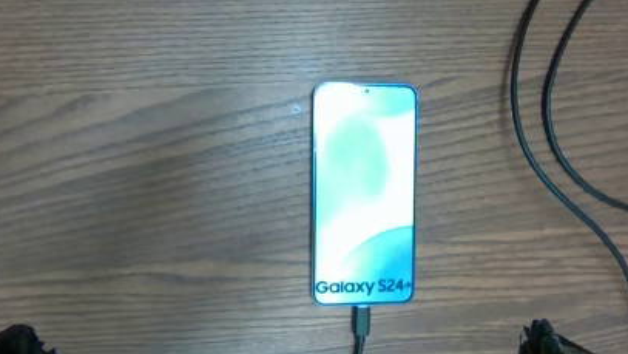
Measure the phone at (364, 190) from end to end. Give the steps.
Real span: about 15.7 cm
Endpoints: (364, 84), (364, 303)
Span in pixels = 303 - 84 = 219 px
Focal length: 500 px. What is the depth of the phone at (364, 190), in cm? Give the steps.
Distance = focal length * real span / span in pixels = 500 * 15.7 / 219 = 35.8 cm
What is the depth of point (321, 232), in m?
0.357
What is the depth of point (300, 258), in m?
0.363
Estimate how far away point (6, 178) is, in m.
0.335
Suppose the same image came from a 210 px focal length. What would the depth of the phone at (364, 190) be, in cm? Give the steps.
Distance = focal length * real span / span in pixels = 210 * 15.7 / 219 = 15.1 cm
